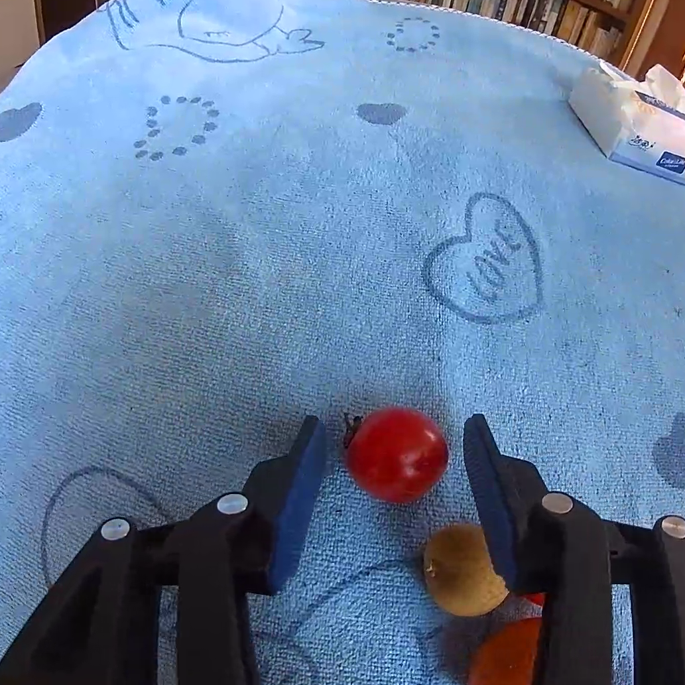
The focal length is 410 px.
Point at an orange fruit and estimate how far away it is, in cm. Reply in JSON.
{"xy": [503, 663], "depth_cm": 7.6}
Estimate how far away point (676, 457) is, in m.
0.143
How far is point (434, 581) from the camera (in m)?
0.095
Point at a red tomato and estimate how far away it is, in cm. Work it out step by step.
Location: (396, 451)
Edge pixels: (356, 430), (439, 478)
Size in the image = sqrt((439 - 356)**2 + (478 - 430)**2) = 96 px
Real size ~ 2.7 cm
Distance from the camera = focal length * real size / size in the image = 410 * 2.7 / 96 = 11.5 cm
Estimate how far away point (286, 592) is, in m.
0.096
